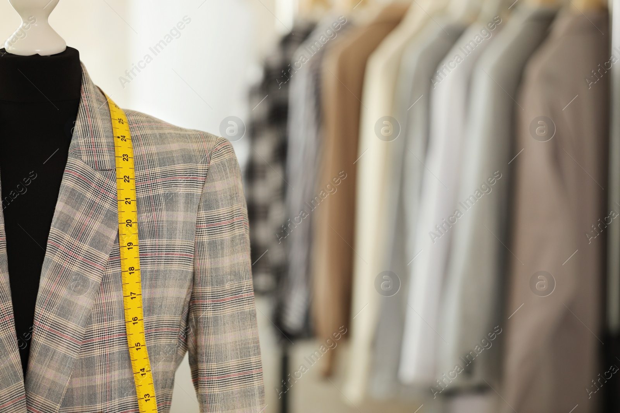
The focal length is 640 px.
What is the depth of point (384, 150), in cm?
125.0
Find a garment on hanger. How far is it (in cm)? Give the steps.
Location: (407, 189)
Edges: (379, 396), (429, 21)
Apparent span = sqrt((429 - 379)**2 + (396 - 21)**2) = 378 px
True span ~ 73.9 cm
Distance from the camera = focal length * true span / apparent span = 640 * 73.9 / 378 = 125.1 cm
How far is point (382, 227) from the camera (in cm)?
126.0
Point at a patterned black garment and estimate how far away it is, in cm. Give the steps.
Location: (270, 163)
Edges: (259, 293), (296, 23)
Apparent span = sqrt((296 - 259)**2 + (293 - 23)**2) = 273 px
True span ~ 62.4 cm
Distance from the camera = focal length * true span / apparent span = 640 * 62.4 / 273 = 146.3 cm
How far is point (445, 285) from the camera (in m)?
1.214
